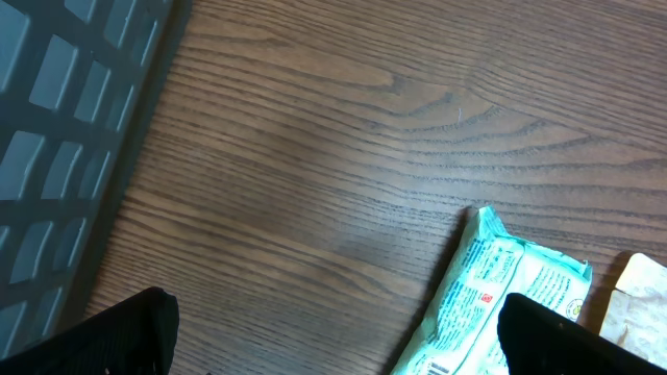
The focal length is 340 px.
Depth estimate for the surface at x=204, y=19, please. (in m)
The camera is 0.225 m from the surface at x=204, y=19.
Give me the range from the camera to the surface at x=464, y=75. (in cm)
The camera is 21.9 cm from the surface at x=464, y=75.
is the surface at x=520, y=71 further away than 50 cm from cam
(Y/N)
N
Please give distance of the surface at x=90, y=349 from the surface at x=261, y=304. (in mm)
About 153 mm apart.
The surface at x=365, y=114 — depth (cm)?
21.9 cm.
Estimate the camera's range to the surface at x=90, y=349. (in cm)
6.5 cm or so.
